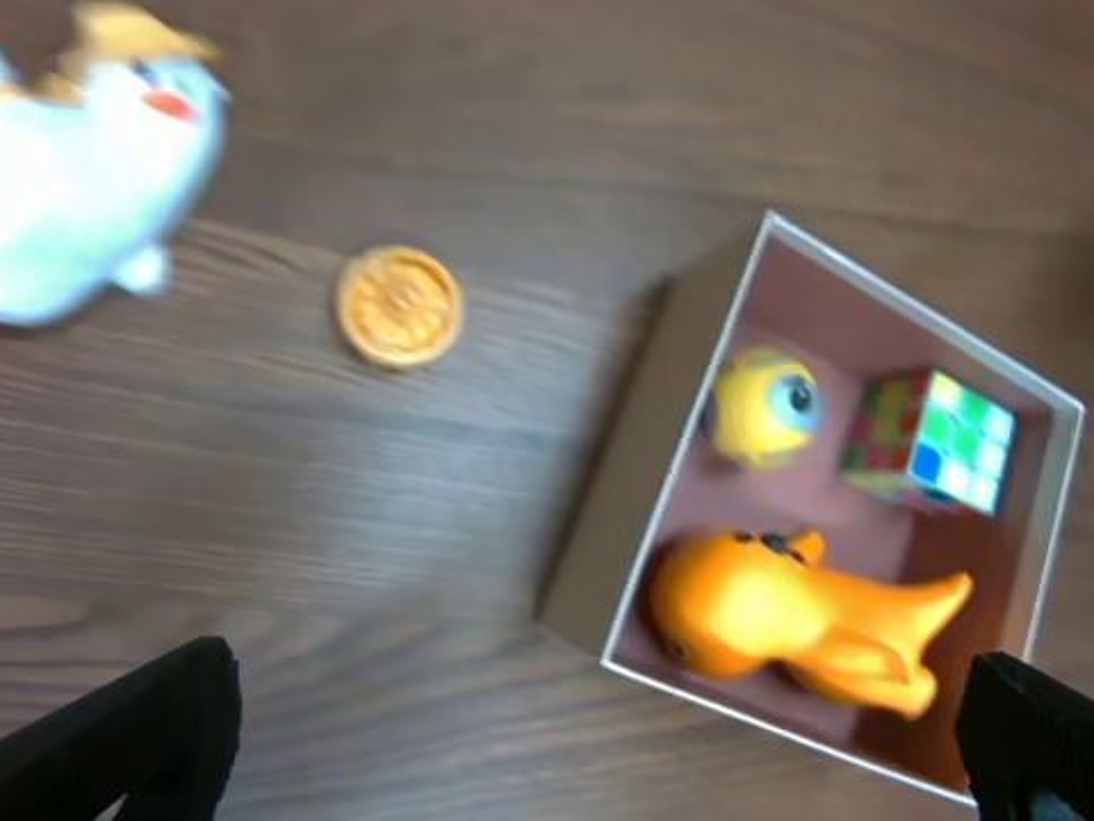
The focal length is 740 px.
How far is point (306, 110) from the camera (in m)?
0.335
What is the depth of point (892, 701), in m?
0.331
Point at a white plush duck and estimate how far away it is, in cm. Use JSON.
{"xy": [28, 169], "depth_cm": 24.0}
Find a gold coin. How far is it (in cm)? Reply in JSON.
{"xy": [399, 306], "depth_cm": 31.7}
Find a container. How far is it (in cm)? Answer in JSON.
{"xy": [851, 320], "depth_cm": 35.6}
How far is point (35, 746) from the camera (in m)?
0.065
